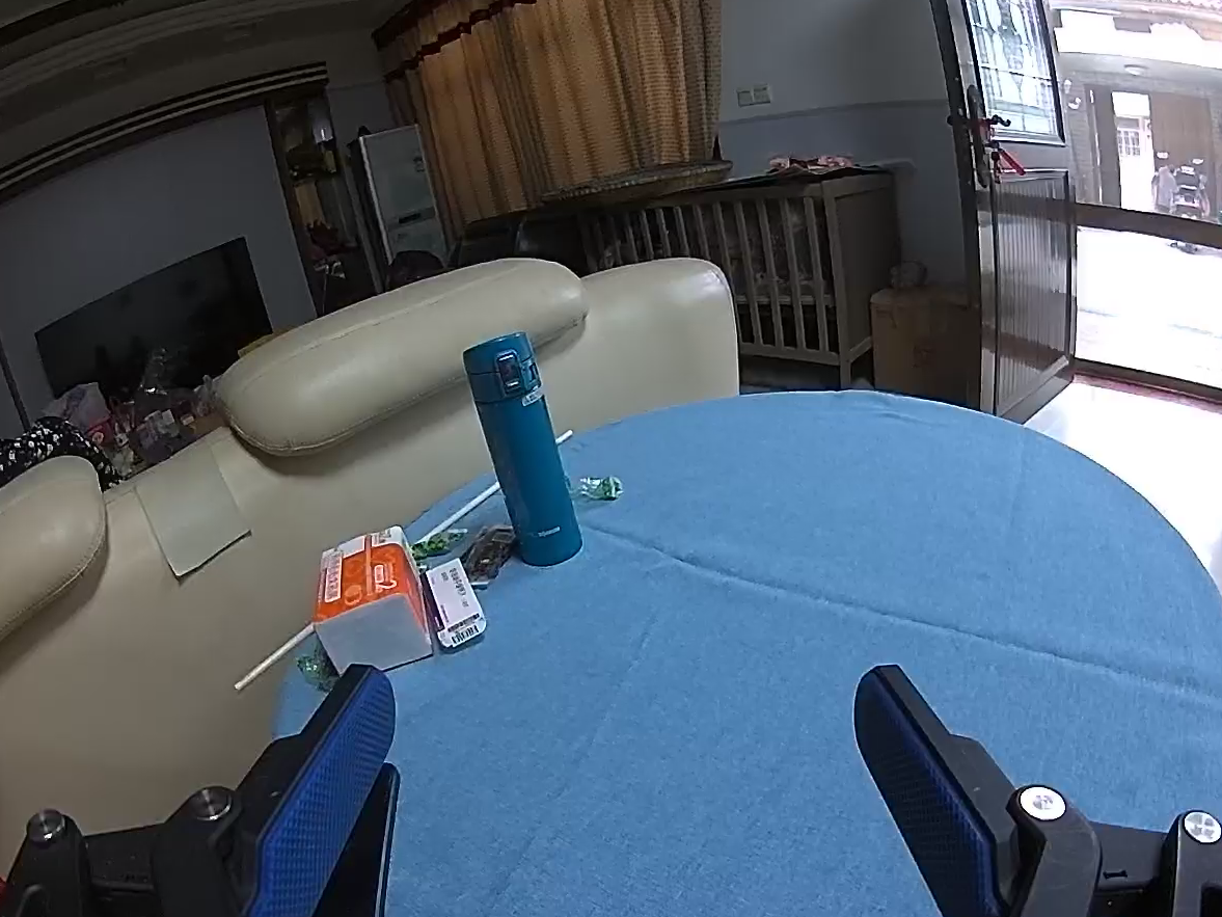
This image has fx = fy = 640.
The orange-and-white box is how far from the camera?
Roughly 49.0 centimeters
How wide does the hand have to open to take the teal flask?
Roughly 6.2 centimeters
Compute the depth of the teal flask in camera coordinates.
Roughly 56.7 centimeters
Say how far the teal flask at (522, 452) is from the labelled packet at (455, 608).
Roughly 15.2 centimeters
